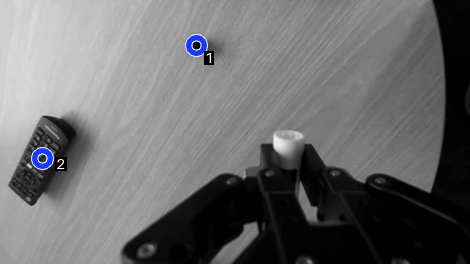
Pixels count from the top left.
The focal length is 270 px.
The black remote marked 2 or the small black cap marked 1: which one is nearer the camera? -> The small black cap
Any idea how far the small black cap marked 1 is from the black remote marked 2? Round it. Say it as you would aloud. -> Twenty-nine centimetres
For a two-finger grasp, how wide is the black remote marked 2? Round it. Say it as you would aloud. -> Five centimetres
